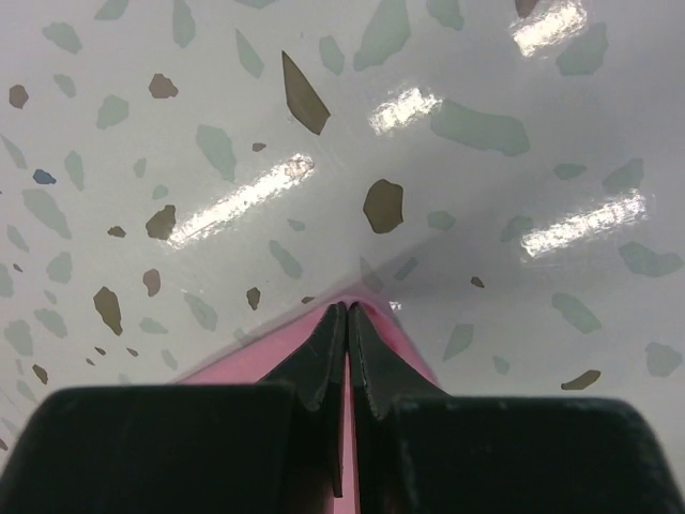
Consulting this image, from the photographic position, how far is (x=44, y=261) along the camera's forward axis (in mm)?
194

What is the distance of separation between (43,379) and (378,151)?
0.728 feet

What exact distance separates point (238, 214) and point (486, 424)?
0.467 ft

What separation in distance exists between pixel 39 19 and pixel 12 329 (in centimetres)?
15.4

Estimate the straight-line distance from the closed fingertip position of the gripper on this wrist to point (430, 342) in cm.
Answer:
3.6

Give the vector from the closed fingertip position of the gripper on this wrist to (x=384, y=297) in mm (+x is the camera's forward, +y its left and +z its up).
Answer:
(9, -14, 5)

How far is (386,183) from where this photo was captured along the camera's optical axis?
0.142 metres

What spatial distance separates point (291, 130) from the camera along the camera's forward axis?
14.3 cm

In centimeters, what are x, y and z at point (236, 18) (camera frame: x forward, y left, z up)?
(13.3, 3.7, 7.8)

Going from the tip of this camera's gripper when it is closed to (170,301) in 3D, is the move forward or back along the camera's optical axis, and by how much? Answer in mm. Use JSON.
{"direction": "forward", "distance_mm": 35}

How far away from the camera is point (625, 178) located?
12.4 cm

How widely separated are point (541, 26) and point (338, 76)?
0.059 m

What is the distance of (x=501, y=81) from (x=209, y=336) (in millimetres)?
152

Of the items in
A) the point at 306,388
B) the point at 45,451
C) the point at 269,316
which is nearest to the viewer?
the point at 45,451

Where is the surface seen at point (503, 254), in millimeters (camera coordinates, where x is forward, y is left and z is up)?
(142, -51, 3)

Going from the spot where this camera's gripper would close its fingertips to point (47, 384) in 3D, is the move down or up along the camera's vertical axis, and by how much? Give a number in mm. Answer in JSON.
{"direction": "down", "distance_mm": 49}

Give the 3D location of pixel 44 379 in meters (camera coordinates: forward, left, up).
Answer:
(0.227, 0.167, -0.063)

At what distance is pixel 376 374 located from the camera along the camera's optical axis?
0.084 metres

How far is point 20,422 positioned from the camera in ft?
0.813

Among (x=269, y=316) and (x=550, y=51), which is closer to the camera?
(x=550, y=51)

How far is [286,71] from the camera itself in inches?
5.35

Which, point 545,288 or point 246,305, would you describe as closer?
point 545,288

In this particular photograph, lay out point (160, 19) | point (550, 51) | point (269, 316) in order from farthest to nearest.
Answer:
point (269, 316) > point (160, 19) > point (550, 51)

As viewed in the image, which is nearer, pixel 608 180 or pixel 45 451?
pixel 45 451

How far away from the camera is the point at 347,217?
15.0 cm

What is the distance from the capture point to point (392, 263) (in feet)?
0.501

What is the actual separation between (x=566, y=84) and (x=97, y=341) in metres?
0.224
